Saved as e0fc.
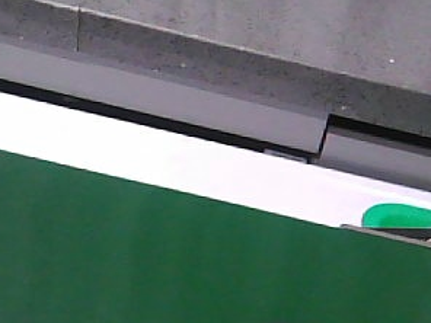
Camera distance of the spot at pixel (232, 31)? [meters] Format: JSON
{"answer_m": 0.618}
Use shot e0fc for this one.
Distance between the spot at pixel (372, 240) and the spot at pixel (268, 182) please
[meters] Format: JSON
{"answer_m": 0.172}
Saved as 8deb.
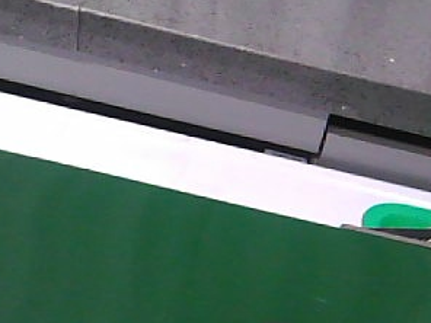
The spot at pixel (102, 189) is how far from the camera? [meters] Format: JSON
{"answer_m": 0.440}
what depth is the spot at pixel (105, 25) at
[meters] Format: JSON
{"answer_m": 0.600}
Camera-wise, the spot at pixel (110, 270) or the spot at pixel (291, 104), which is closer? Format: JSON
{"answer": "spot at pixel (110, 270)"}
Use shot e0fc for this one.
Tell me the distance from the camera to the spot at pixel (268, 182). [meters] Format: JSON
{"answer_m": 0.602}
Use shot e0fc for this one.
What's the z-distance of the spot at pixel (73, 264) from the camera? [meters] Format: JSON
{"answer_m": 0.384}
